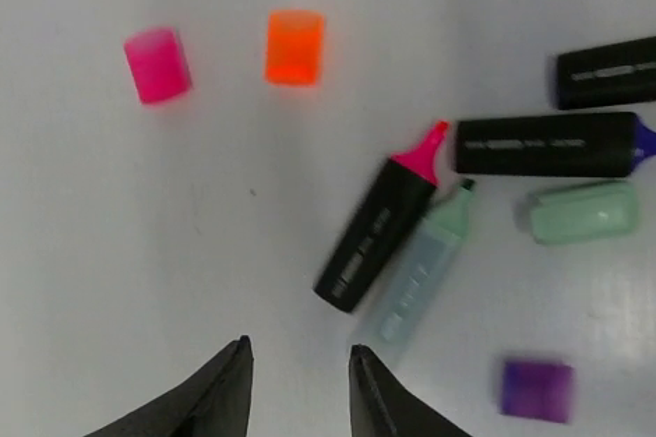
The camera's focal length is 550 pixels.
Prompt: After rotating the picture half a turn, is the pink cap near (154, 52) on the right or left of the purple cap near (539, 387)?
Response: right

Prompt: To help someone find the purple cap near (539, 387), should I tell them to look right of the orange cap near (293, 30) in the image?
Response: yes

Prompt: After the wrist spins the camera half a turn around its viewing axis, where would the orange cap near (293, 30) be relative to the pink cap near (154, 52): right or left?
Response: left

